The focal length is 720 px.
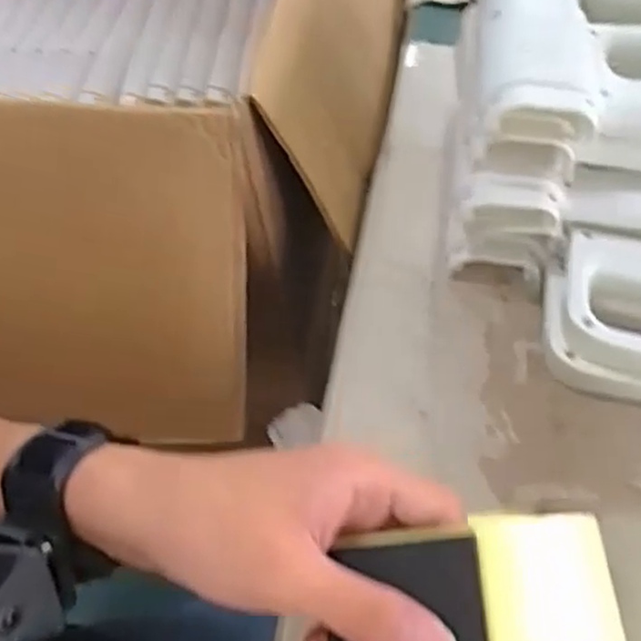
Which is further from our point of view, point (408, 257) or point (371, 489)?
point (408, 257)

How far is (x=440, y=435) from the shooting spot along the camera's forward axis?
42.7 cm

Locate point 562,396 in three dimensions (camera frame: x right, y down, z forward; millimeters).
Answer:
(147, 46, 430)

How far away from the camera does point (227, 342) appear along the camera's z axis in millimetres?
471

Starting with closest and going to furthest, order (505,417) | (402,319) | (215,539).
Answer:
1. (215,539)
2. (505,417)
3. (402,319)

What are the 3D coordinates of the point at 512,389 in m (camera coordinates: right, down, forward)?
(0.118, 0.041, 0.437)

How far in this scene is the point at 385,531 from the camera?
0.967ft

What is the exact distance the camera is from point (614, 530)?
0.380 metres

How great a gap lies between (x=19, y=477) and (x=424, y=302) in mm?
262

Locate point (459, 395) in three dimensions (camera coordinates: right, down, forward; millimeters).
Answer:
(86, 45, 439)

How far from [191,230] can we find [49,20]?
0.554 meters

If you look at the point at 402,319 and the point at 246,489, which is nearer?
the point at 246,489

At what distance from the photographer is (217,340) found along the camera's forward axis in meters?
0.470

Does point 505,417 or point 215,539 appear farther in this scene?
point 505,417

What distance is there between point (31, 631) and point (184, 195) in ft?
0.762

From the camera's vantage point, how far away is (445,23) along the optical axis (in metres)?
0.633

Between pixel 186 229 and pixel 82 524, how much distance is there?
0.187 metres

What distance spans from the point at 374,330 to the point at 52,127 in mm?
225

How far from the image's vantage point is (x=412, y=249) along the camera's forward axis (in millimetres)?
496

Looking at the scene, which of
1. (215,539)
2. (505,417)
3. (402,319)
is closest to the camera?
(215,539)

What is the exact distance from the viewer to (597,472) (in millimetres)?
401

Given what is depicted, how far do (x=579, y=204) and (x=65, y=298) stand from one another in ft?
1.051

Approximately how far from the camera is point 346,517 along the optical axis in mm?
291
